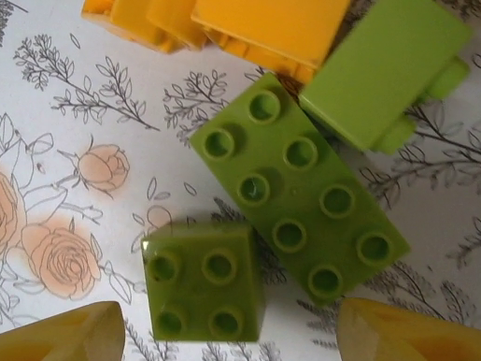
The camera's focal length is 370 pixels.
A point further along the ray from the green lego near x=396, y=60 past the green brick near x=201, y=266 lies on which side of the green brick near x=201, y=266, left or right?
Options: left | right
left
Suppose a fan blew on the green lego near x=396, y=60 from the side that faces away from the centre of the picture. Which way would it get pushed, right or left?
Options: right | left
left
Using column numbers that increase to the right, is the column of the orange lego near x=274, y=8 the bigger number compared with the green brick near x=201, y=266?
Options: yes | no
yes
